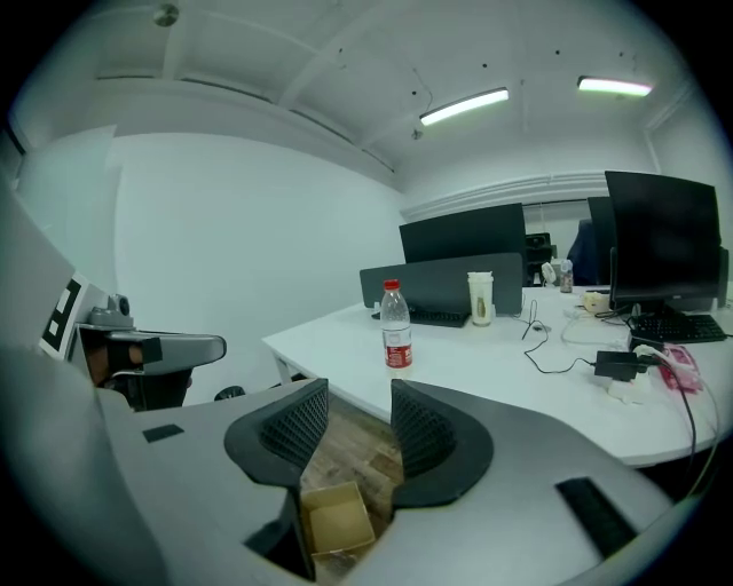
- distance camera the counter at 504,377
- 1.0 feet
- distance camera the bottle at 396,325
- 1.2 feet
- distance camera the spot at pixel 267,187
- 4.5 feet
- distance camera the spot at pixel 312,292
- 5.7 feet
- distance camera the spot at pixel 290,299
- 5.1 feet
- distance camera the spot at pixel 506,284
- 1.8 feet
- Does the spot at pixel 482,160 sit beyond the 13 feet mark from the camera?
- No
